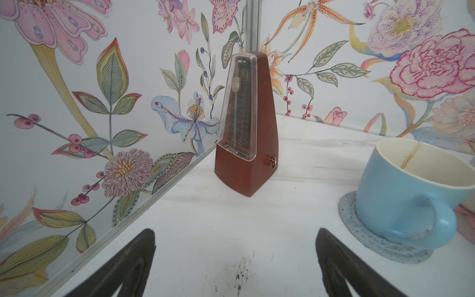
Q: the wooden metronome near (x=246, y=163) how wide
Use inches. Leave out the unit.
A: 3.8
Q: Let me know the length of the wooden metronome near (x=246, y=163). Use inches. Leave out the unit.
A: 8.0
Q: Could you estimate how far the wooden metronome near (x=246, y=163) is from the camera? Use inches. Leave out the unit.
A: 10.2
